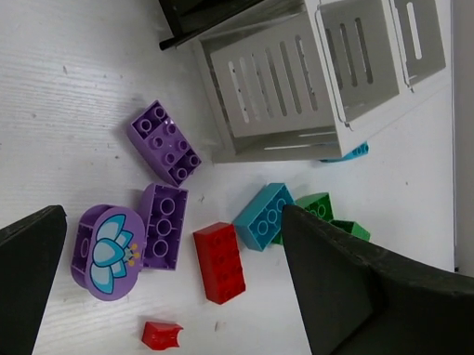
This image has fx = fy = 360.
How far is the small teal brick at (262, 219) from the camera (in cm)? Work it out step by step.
Physical size ≈ 6.7 cm
Edge pixels: (243, 241), (288, 191)
Size in pixels = sqrt((288 - 243)^2 + (241 - 191)^2) = 67 px
Distance = focal length * physical size / size in pixels = 360 * 6.7 / 67 = 36.0 cm
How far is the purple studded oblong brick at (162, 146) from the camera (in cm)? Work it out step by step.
Physical size ≈ 3.4 cm
Edge pixels: (145, 159), (180, 133)
Size in pixels = sqrt((180 - 145)^2 + (159 - 133)^2) = 44 px
Distance = focal length * physical size / size in pixels = 360 * 3.4 / 44 = 27.8 cm
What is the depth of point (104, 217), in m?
0.24
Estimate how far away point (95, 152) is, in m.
0.27
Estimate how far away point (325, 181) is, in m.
0.43
